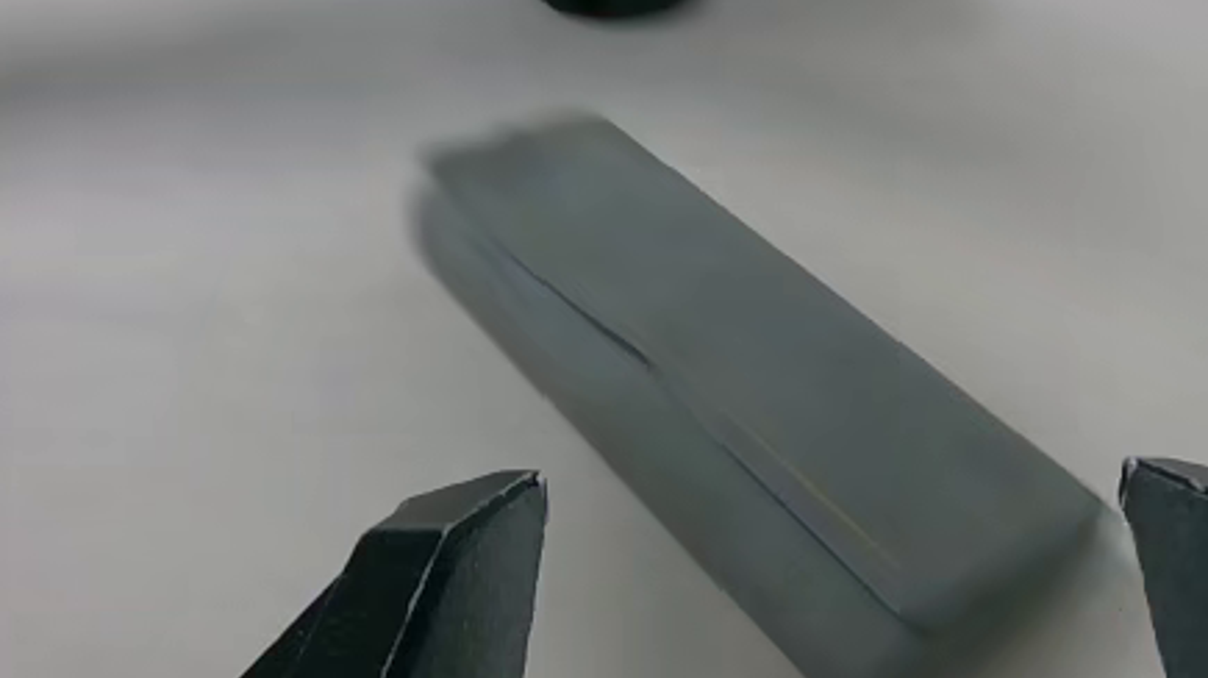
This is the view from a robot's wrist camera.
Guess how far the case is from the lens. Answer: 18.0 centimetres
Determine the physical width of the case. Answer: 5.2 centimetres
